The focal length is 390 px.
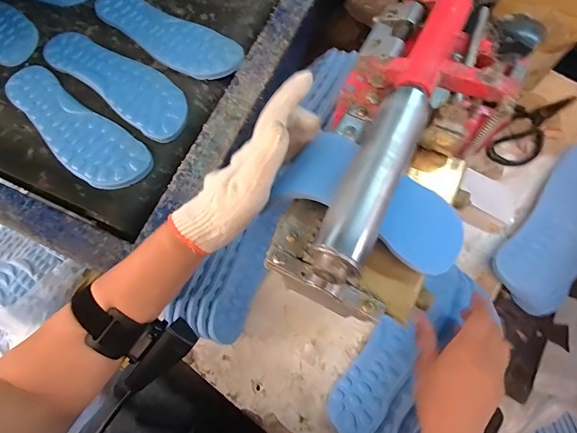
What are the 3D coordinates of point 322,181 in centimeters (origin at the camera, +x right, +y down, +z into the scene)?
(2.9, -3.0, 33.1)

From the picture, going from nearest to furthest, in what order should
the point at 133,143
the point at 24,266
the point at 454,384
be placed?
the point at 454,384 < the point at 133,143 < the point at 24,266

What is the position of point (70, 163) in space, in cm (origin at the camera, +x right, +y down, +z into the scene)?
(-26.3, -6.4, 45.1)

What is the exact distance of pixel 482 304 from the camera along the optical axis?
402 mm

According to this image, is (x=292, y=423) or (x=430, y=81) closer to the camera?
(x=430, y=81)

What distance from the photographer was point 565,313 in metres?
0.62

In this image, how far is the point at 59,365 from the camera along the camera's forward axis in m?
0.31

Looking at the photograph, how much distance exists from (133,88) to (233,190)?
291 mm

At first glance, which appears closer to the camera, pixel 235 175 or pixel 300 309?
pixel 235 175

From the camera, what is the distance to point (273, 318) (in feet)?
1.65

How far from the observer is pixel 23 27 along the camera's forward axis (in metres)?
0.54

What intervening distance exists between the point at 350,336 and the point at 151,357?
0.827 feet

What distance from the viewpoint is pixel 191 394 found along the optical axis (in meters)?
0.52

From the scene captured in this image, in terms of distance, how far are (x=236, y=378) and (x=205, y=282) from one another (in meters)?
0.12

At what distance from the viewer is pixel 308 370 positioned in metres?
0.49

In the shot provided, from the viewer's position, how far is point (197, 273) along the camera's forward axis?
0.46 m

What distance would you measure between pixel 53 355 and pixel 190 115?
0.31m

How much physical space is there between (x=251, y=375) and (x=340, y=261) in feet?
0.91

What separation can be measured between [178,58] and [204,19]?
0.09 metres

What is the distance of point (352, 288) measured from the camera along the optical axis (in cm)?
30.7

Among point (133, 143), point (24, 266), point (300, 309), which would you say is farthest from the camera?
point (24, 266)

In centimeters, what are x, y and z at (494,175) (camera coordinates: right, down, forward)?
(29.2, -5.9, 57.0)

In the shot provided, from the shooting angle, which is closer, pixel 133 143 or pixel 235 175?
pixel 235 175
